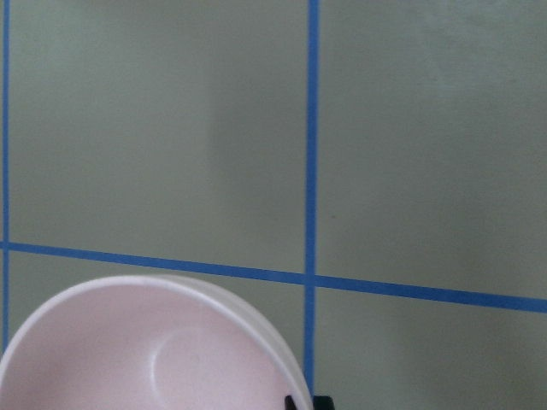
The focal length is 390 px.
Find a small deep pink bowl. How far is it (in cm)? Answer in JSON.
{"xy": [118, 342], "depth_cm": 19.3}
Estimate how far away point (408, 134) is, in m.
0.32
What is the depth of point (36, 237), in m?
0.47
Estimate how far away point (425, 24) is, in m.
0.32
